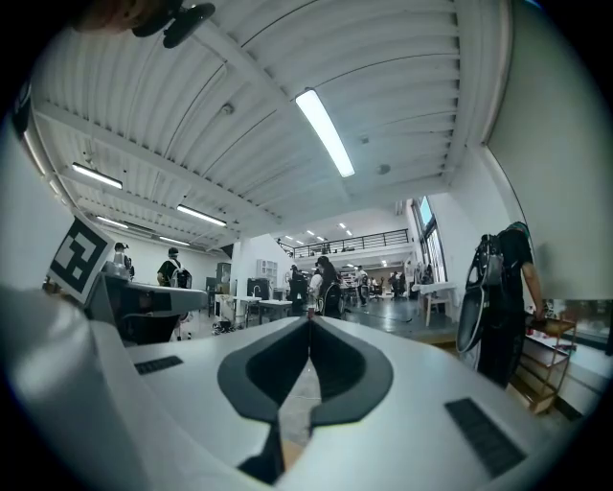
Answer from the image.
Of the spot at [329, 152] and the spot at [273, 188], the one farther from the camera is the spot at [273, 188].
Seen from the camera, the spot at [221, 146] lies at a depth of 1.5 m.
The distance separating the spot at [423, 283] and the spot at [228, 325] is roughly 4.3 m.
